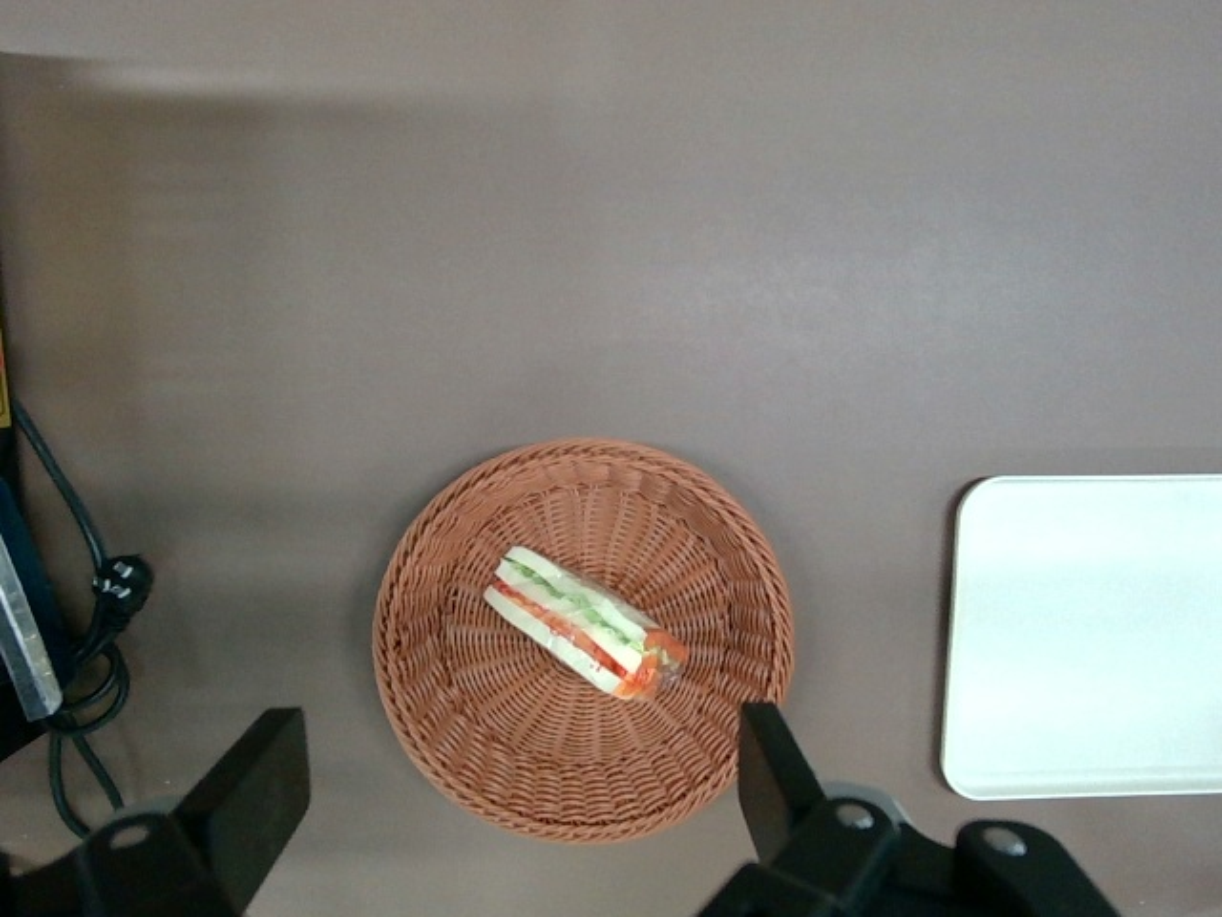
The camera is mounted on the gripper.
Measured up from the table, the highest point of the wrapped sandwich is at 0.13 m.
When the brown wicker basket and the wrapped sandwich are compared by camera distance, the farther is the brown wicker basket.
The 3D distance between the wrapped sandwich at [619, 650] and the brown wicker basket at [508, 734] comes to 0.17 m.
